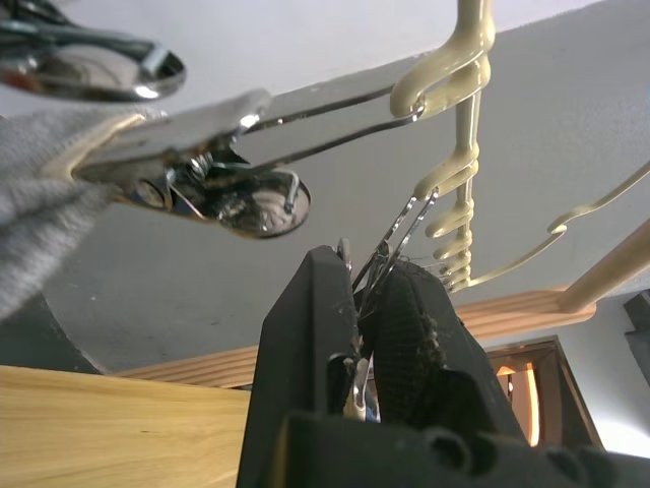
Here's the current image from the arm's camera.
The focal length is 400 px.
[INFO] measured depth of the surface at (391, 395): 7.4 cm
[INFO] depth reading for the surface at (408, 268): 8.5 cm
[INFO] estimated depth of the surface at (341, 319): 6.8 cm
[INFO] the surface at (457, 42) z-depth: 8.7 cm
[INFO] additional distance the surface at (610, 99) beyond the surface at (466, 26): 55.6 cm
[INFO] the surface at (454, 420) camera distance: 6.6 cm
[INFO] the surface at (466, 26) to the surface at (457, 42) straight line: 0.3 cm
